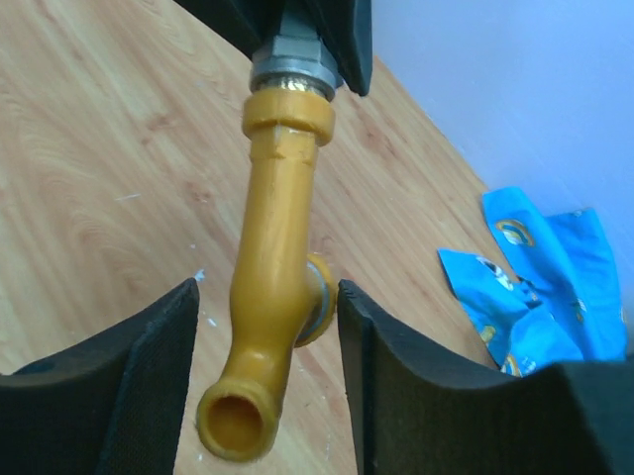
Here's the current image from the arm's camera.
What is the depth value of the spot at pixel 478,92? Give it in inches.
24.6 in

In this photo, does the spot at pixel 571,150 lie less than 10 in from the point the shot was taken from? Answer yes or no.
No

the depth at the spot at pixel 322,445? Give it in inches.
13.7 in

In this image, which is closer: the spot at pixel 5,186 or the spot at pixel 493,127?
The spot at pixel 5,186

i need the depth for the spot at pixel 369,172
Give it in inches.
21.5 in

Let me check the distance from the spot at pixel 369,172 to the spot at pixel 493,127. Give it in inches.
8.7 in

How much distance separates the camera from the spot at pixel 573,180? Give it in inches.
23.3 in

